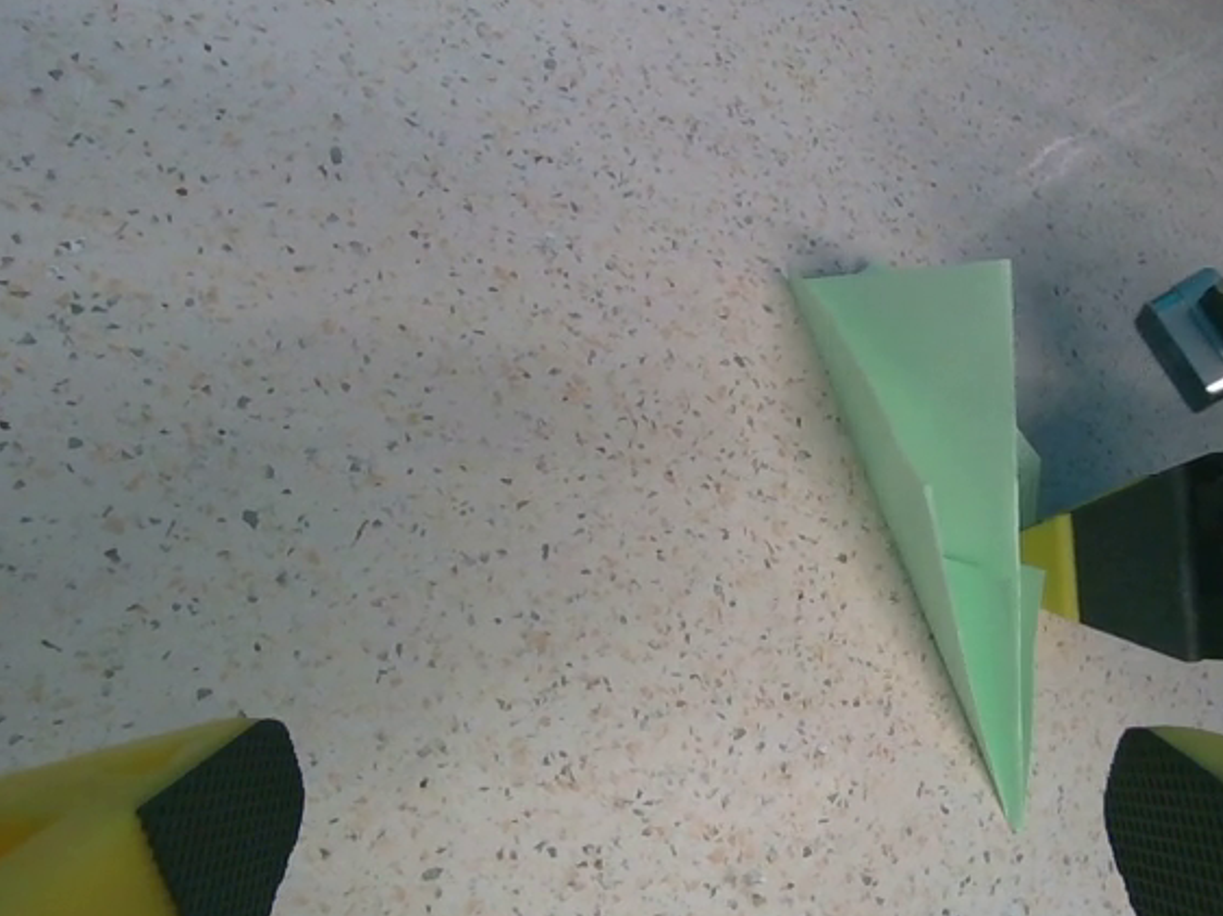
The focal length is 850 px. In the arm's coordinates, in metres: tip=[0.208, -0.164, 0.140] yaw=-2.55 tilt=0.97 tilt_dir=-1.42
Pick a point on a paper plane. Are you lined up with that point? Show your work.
Paper plane: at (952, 479)
Spot straight below the gripper: (411, 771)
Gap right in the image ≈ 0.157 m
Gap up in the image ≈ 0.092 m
Image right, in the arm's axes = (cos(yaw), sin(yaw)) = (cos(-2.55), sin(-2.55)) = (-0.830, -0.558)
Image up, in the arm's axes = (-sin(yaw), cos(yaw)) = (0.558, -0.830)
Move = gap right * image right + gap up * image up = 0.157 * (-0.830, -0.558) + 0.092 * (0.558, -0.830) = (-0.079, -0.164) m
New position = tip + move = (0.208, -0.164) + (-0.079, -0.164) = (0.129, -0.328) m
Distance to move = sqrt((-0.079)^2 + (-0.164)^2) = 0.182 m
Lined up (within 0.02 m)? 0.182 >= 0.02, so no
